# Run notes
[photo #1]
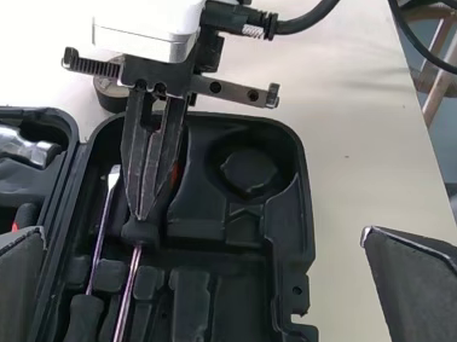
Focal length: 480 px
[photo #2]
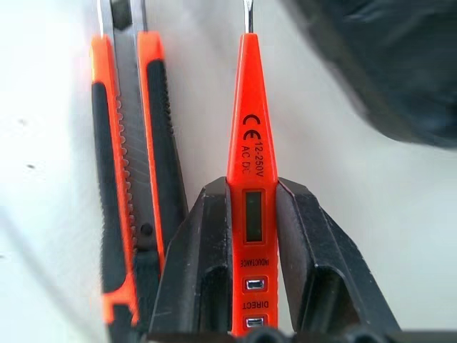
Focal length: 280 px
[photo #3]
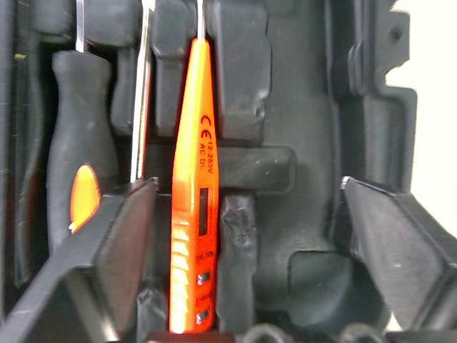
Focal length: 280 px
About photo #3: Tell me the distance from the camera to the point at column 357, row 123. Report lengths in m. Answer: 0.109 meters.
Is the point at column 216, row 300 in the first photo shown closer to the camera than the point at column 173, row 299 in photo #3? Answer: Nope.
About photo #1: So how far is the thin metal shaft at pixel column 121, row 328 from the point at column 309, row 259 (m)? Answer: 0.103 meters.
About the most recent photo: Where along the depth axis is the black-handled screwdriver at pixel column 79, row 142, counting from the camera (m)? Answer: 0.091 meters.
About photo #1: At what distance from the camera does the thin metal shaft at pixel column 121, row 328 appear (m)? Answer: 0.232 meters.
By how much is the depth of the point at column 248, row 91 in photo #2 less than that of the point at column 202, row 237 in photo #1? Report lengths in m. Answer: 0.177 meters.
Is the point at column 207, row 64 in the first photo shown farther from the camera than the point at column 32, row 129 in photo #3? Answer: Yep.
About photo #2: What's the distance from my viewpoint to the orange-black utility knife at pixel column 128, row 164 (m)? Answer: 0.108 meters.
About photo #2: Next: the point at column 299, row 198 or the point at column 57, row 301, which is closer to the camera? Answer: The point at column 299, row 198.
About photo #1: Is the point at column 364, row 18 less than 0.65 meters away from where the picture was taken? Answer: Yep.
